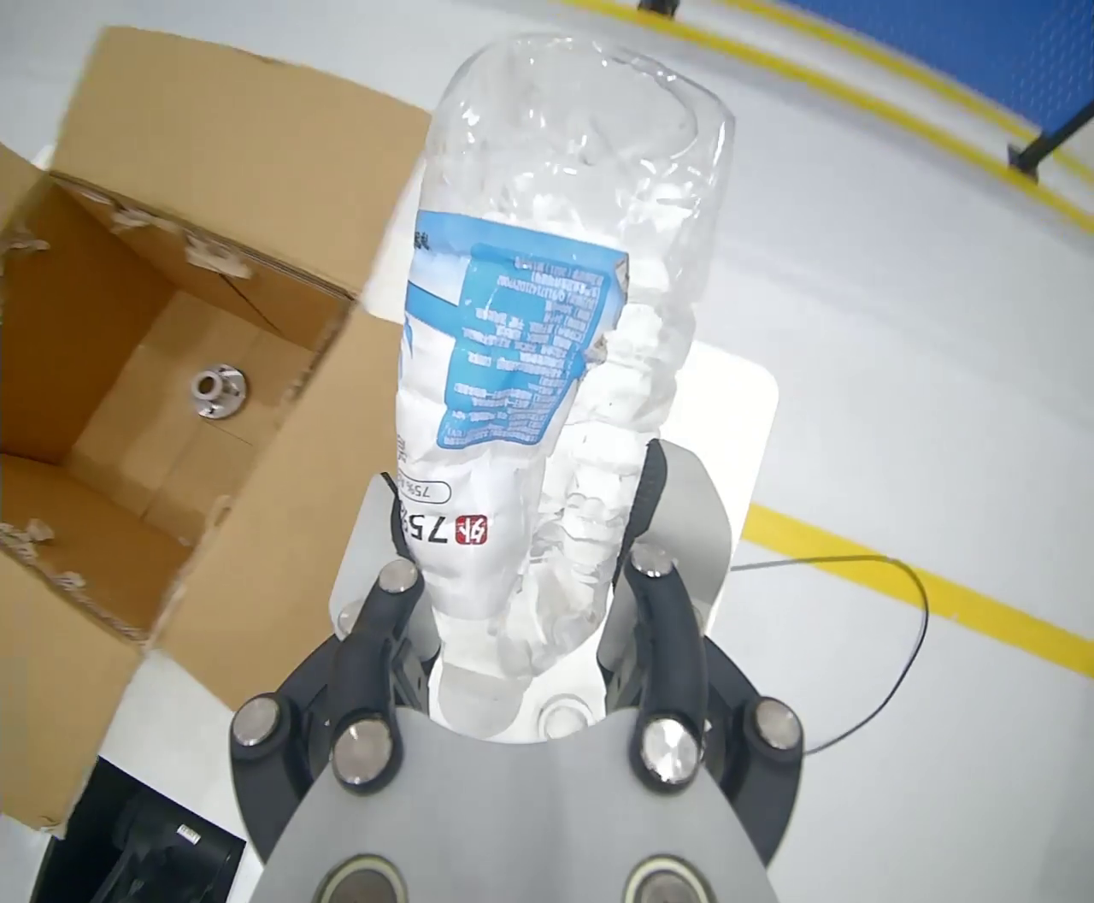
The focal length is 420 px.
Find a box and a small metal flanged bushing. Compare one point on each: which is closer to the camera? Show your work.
Box: at (218, 196), depth ~ 25.9 cm
Small metal flanged bushing: at (218, 390), depth ~ 39.4 cm
Depths: 25.9 < 39.4
Closer: box
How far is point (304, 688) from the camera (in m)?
0.072
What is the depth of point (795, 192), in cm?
124.9
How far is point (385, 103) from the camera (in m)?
0.248
